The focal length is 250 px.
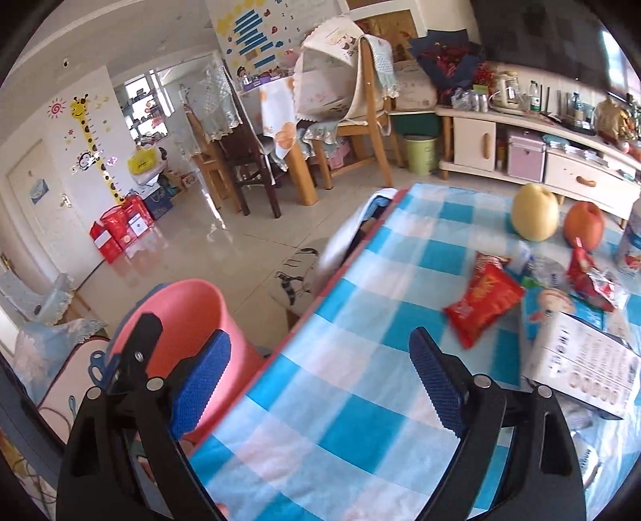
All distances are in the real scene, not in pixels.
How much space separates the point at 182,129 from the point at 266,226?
3.127 feet

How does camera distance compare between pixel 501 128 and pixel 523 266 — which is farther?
pixel 501 128

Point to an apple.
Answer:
(585, 225)

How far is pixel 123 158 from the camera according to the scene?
2.13m

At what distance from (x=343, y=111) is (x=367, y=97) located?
19.8 centimetres

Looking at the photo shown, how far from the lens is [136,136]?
2.64m

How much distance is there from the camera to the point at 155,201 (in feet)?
7.96

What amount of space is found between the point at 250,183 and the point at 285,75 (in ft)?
2.34

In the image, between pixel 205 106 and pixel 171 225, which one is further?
pixel 171 225

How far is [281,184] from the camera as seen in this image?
1891 millimetres

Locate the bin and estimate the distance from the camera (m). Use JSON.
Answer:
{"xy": [188, 305], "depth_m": 0.324}

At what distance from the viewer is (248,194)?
1.96 m

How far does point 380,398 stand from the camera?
188 mm

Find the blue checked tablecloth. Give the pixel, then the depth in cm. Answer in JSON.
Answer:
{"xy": [353, 329], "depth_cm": 25.1}

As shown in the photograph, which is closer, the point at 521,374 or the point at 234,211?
the point at 521,374

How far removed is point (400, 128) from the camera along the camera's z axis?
4.375 ft

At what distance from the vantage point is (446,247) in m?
0.30

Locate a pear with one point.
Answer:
(535, 217)

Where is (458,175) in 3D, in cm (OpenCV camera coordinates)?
(84.4, -55.3, 128.6)

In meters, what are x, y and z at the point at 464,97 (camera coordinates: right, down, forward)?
(0.737, -0.865, 0.895)

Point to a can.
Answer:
(631, 245)

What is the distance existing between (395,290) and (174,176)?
349.5 centimetres

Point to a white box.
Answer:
(581, 361)
